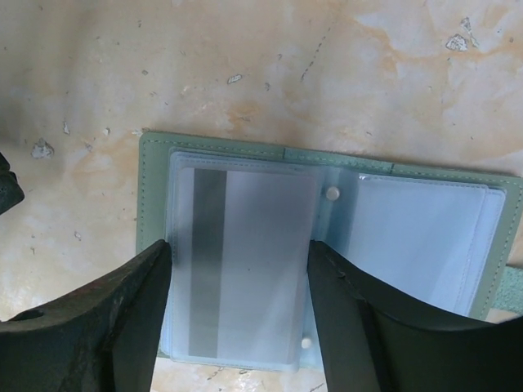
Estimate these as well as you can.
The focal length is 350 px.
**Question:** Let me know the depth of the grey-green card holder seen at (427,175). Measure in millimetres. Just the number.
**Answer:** 147

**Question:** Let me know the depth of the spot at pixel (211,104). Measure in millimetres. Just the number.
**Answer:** 140

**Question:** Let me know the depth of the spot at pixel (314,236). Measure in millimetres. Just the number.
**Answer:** 150

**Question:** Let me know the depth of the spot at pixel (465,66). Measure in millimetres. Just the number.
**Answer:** 138

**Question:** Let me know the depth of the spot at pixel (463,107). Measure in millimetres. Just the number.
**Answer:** 142

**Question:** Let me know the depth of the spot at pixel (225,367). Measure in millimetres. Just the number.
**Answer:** 174

